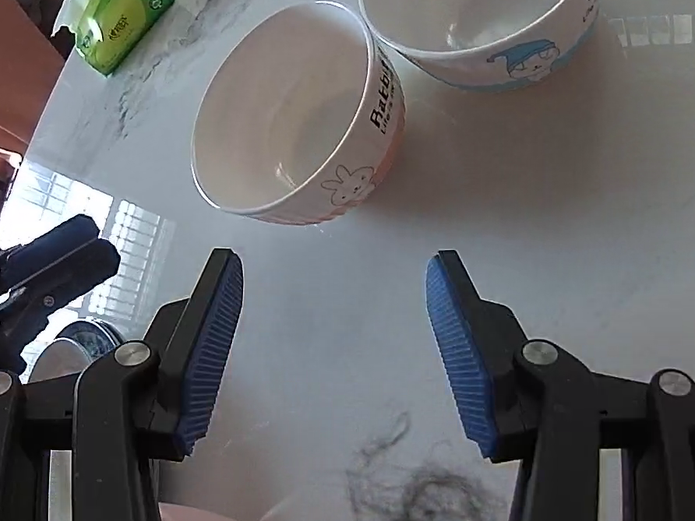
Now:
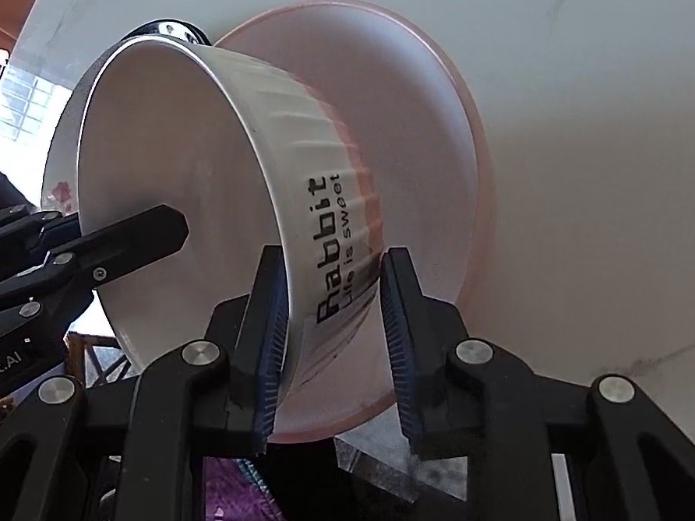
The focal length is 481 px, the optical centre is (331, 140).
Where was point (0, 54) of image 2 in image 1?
[12, 157]
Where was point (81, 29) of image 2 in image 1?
hidden
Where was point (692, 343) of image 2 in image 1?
out of view
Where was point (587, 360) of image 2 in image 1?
out of view
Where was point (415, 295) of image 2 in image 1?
on the gripper
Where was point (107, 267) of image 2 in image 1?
moved
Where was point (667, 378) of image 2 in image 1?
out of view
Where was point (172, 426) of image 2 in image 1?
on the gripper
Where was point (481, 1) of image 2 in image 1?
[401, 433]
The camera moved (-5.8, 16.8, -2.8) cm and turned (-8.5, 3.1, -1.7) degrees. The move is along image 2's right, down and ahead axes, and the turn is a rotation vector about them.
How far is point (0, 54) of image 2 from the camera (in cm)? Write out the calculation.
Same point in image 1: (12, 157)
Lens distortion: too large to triangulate
Estimated depth ≈ 199.3 cm
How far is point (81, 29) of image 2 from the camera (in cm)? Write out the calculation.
Same point in image 1: hidden, so can't triangulate
Estimated depth ≈ 49.3 cm
